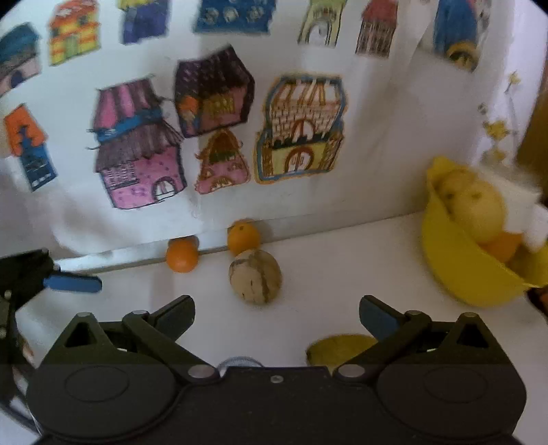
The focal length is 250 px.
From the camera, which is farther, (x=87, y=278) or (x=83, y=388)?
(x=87, y=278)

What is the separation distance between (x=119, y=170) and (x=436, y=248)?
0.318 m

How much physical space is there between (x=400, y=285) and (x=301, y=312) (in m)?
0.118

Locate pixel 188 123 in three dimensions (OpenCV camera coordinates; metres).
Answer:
(-0.067, -0.085, 0.174)

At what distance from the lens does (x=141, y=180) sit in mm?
194

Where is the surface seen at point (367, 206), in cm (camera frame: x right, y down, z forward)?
(11.3, -3.6, 30.4)

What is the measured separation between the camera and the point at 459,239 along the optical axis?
0.626 feet

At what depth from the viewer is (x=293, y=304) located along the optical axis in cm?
23.9

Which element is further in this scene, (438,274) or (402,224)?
(402,224)

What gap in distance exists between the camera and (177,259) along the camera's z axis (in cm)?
23.9

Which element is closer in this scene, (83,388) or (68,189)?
(83,388)

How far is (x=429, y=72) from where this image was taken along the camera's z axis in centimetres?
19.1

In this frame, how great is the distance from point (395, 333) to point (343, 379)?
30mm

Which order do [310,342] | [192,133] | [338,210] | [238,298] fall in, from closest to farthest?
[192,133] < [310,342] < [238,298] < [338,210]

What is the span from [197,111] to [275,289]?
6.45 inches

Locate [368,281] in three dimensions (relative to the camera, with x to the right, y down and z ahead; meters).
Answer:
(0.099, 0.049, 0.261)

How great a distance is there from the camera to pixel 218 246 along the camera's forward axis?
27.3 centimetres

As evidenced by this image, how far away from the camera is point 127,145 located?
0.551ft

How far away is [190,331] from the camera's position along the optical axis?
210mm

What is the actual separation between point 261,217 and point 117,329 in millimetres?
202

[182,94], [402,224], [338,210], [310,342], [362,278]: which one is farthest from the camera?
[402,224]

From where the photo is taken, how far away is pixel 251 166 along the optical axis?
219 millimetres

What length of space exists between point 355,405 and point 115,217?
0.238 m
